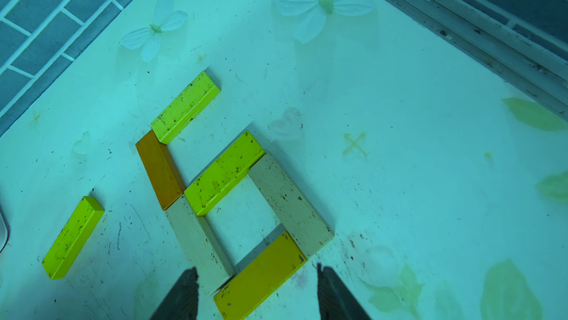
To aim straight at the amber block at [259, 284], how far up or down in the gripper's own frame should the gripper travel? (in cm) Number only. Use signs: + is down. 11.0
